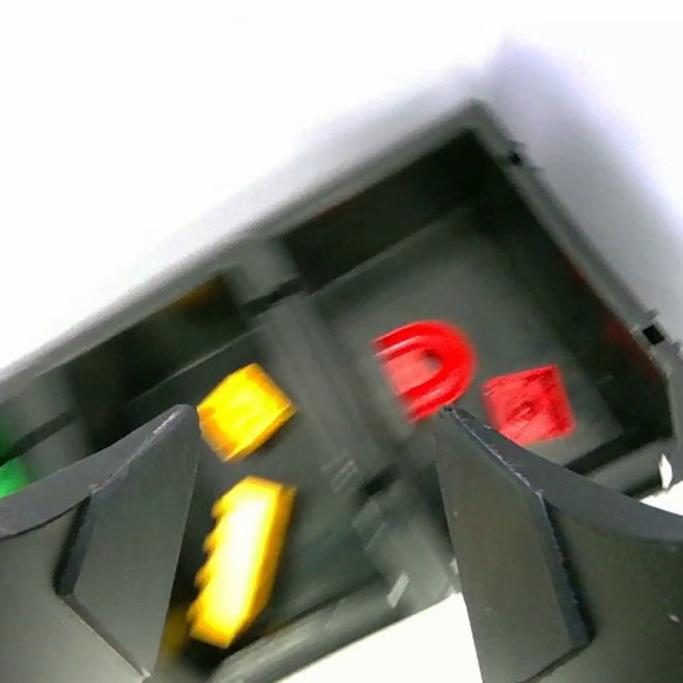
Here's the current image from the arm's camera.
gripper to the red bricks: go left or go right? right
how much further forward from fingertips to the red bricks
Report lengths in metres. 0.10
